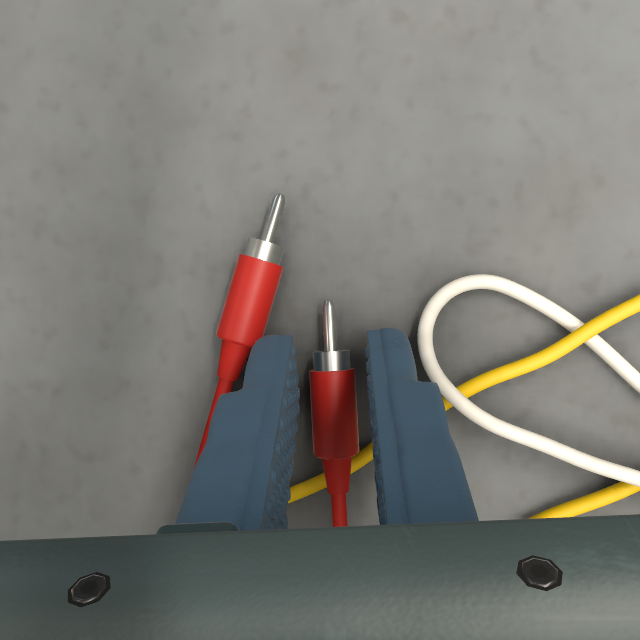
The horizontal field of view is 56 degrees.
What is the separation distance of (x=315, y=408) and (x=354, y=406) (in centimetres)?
1.0

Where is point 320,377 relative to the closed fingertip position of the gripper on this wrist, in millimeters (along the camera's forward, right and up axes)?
(-5, -3, -3)

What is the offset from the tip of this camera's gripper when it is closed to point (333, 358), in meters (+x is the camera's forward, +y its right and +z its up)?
(-0.004, 0.000, 0.002)

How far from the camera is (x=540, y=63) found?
16.4 cm

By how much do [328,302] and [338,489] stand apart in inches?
1.96

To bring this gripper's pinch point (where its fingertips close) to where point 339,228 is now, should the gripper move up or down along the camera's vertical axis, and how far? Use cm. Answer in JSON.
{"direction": "up", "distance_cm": 3.7}

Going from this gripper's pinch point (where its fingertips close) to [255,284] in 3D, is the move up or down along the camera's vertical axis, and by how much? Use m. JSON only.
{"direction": "up", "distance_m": 0.021}

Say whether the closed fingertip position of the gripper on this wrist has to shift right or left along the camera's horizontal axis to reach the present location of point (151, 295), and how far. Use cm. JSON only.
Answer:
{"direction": "left", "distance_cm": 5.1}

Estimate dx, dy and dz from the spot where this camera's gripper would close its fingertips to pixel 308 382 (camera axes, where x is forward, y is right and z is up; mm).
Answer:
(7, -7, -6)

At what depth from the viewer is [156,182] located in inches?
6.73

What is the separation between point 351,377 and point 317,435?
18 millimetres

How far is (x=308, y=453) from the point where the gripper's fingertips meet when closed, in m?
0.028

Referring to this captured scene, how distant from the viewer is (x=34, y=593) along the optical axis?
0.227 ft

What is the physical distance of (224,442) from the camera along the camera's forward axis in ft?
0.380

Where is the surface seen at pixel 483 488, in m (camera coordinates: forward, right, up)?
(0.169, 0.046, -0.047)

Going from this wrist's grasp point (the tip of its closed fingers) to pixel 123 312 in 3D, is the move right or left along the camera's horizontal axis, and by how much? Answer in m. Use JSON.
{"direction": "left", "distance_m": 0.059}

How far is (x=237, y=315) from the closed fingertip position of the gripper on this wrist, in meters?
0.029

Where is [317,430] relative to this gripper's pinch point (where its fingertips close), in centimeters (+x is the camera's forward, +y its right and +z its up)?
(-0.3, -0.4, -1.7)

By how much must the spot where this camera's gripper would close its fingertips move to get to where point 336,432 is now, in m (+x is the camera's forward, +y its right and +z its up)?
(-0.005, 0.001, -0.017)

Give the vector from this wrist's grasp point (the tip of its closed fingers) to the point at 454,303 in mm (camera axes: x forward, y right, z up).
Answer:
(4, 34, 17)
